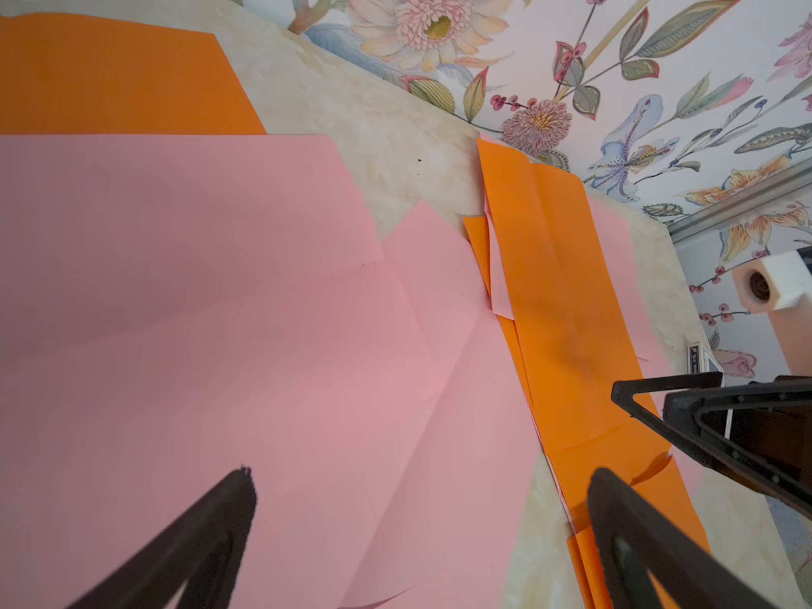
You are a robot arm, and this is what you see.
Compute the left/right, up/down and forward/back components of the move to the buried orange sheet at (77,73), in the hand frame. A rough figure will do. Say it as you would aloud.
Nineteen centimetres left, eleven centimetres up, sixteen centimetres forward
